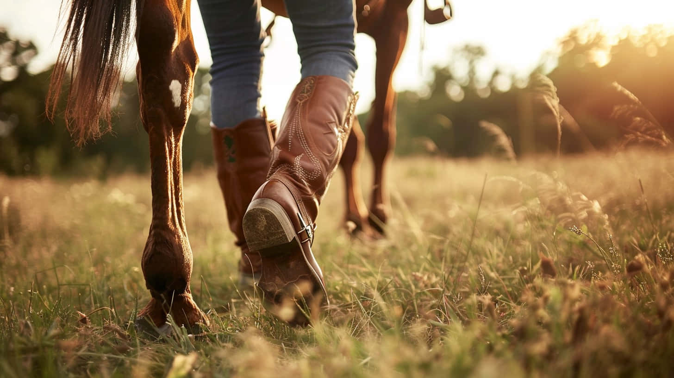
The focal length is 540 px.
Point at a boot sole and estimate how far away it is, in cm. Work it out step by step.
Pixel: (279, 255)
Edges: (255, 200), (308, 323)
Size in the image = √((308 - 255)² + (323 - 200)²) = 134 px
Actual size ≈ 21.1 cm
Depth = focal length · actual size / size in the image = 540 · 21.1 / 134 = 85.0 cm
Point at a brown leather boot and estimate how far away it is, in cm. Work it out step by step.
Pixel: (298, 196)
Edges: (276, 315), (320, 76)
Size in the image = √((320 - 276)² + (315 - 76)²) = 243 px
Actual size ≈ 40.6 cm
Depth = focal length · actual size / size in the image = 540 · 40.6 / 243 = 90.2 cm
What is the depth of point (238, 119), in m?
1.135
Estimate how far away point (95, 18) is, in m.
0.853
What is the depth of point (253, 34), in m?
1.136
